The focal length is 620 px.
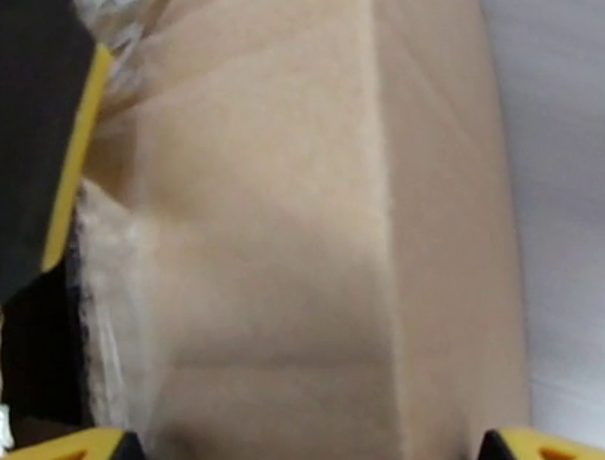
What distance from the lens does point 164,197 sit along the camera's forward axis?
0.304ft

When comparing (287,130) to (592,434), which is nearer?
(287,130)

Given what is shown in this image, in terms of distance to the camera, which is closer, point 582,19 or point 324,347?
point 324,347

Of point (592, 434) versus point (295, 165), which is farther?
point (592, 434)

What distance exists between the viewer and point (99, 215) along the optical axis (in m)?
0.10

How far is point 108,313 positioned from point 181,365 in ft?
0.05

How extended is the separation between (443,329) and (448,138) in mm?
40

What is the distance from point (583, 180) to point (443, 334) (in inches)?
5.91

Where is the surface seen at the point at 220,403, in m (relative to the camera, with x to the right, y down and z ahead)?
(-0.012, 0.025, 0.085)

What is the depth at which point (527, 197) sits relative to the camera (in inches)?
8.79

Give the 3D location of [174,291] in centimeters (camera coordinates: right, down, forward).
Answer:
(-1.9, 0.9, 9.0)

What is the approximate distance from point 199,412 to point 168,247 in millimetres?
25

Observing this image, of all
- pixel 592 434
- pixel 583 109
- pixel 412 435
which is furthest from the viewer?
pixel 583 109

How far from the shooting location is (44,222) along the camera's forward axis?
8.3cm

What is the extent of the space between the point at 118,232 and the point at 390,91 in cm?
4.8

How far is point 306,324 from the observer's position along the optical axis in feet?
0.26

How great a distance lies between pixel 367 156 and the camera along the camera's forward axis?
0.08m

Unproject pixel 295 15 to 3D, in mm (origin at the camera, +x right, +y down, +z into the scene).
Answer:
(-1, -31, 86)

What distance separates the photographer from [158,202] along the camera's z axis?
0.306ft

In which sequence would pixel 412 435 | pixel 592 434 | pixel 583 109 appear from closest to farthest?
1. pixel 412 435
2. pixel 592 434
3. pixel 583 109

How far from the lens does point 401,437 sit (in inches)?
2.93

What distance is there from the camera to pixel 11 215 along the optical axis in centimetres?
7.5

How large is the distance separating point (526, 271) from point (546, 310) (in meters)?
0.02
